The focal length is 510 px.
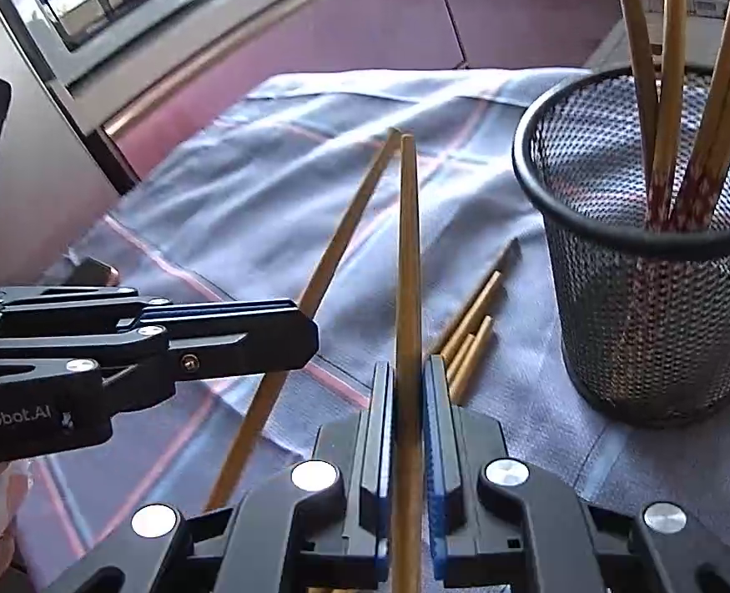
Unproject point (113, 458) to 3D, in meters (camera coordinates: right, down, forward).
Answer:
(-0.142, 0.093, 0.256)

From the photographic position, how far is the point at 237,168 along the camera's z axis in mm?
412

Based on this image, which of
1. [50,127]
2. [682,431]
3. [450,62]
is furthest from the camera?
[450,62]

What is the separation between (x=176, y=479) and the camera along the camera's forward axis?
0.759 feet

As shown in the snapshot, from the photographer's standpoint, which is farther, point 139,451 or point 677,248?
point 139,451

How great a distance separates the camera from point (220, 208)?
0.376 metres

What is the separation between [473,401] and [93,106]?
628 millimetres

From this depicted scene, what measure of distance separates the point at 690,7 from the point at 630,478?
2383mm

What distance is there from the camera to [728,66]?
0.116 meters

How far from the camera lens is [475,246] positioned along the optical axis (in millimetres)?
254

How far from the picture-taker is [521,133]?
140 mm

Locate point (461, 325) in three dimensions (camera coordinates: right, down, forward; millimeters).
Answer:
(42, 13, 221)

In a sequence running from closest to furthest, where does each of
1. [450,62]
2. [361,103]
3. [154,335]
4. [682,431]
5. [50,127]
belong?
[154,335], [682,431], [361,103], [50,127], [450,62]

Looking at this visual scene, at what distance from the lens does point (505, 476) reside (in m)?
0.081

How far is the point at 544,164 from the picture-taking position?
0.482 feet

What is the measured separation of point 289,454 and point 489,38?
1.171m

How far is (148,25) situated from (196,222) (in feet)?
2.038

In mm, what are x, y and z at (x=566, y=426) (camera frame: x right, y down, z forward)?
(74, 50, 176)

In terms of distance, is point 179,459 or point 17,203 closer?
point 179,459

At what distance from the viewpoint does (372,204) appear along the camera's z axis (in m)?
0.311

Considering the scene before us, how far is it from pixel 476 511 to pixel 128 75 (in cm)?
70.4

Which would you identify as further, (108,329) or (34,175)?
(34,175)

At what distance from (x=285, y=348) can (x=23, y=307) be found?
96 millimetres
